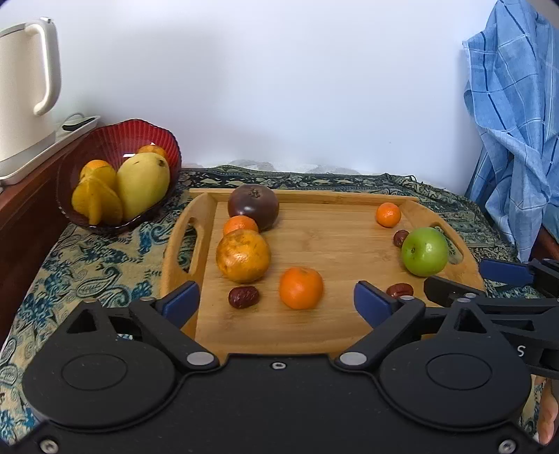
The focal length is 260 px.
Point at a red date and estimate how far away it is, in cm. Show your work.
Pixel: (244, 297)
Endpoints: (243, 286), (245, 308)
Span in the image = √((245 - 243)² + (308 - 286)²) = 22 px
Physical span ≈ 2.1 cm
Distance from the camera = focal length × physical span / span in the image = 260 × 2.1 / 22 = 24.8 cm
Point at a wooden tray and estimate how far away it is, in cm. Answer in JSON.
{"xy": [349, 325], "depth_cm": 22.7}
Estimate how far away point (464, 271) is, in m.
0.265
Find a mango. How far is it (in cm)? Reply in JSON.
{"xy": [142, 185], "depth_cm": 30.8}
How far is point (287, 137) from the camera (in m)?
0.557
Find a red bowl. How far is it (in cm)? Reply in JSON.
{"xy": [154, 136], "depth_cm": 39.9}
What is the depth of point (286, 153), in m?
0.578
